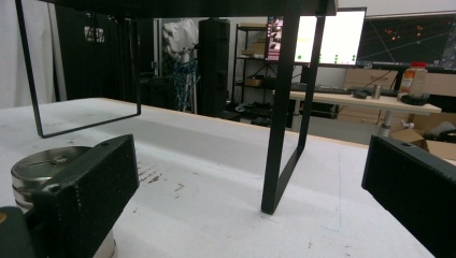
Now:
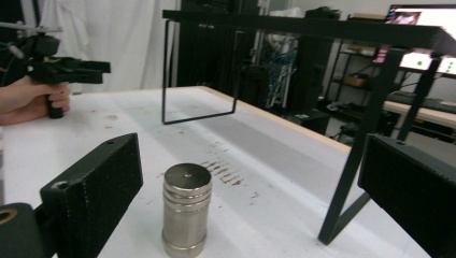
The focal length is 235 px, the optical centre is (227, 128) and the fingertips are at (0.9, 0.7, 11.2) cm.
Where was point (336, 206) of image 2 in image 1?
[272, 176]
